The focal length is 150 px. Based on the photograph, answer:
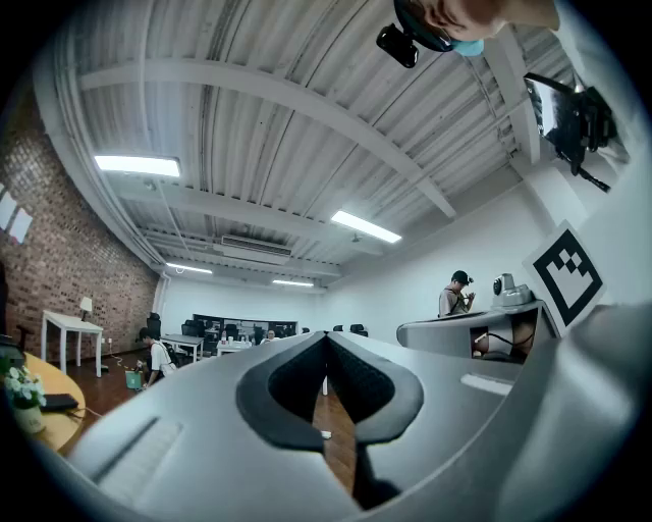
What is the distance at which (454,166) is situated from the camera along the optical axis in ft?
5.241

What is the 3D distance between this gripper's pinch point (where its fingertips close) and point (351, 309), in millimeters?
4454

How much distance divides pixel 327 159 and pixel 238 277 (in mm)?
4397

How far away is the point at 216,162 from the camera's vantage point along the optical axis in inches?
59.94

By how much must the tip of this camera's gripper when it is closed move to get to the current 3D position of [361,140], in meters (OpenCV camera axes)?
(0.306, -1.148, 1.081)

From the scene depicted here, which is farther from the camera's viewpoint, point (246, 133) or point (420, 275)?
point (420, 275)

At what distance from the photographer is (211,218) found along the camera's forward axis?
246.4 cm

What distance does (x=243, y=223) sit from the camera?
2.714 metres

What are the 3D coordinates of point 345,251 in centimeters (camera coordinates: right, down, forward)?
(50.1, -19.8, 405.2)

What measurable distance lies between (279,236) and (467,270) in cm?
360.1

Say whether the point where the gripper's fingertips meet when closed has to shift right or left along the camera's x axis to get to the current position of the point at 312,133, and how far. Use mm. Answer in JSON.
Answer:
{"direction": "left", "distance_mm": 167}

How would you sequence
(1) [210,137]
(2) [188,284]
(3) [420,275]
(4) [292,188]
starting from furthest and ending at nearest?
(2) [188,284]
(3) [420,275]
(4) [292,188]
(1) [210,137]

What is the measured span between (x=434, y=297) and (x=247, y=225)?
380.1 cm

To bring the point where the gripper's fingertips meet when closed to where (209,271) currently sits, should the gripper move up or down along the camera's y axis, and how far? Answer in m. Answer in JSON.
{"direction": "down", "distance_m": 0.279}

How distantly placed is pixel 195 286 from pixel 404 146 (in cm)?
615.7

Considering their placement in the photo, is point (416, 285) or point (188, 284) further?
point (188, 284)

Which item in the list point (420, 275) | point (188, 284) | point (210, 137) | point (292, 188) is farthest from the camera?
point (188, 284)

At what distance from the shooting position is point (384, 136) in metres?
1.395

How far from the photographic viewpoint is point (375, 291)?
144.28 inches

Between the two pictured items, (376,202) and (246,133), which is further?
(376,202)

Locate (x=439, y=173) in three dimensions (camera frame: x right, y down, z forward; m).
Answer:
(1.617, -1.223, 1.746)

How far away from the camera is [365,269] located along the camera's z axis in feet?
13.285

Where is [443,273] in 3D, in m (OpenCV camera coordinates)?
(2.074, 0.268, 2.339)

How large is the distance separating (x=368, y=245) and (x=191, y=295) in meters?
5.466

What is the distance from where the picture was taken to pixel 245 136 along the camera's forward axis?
1305mm

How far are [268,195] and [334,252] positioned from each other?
2.368 metres

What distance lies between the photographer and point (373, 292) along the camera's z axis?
3.709 meters
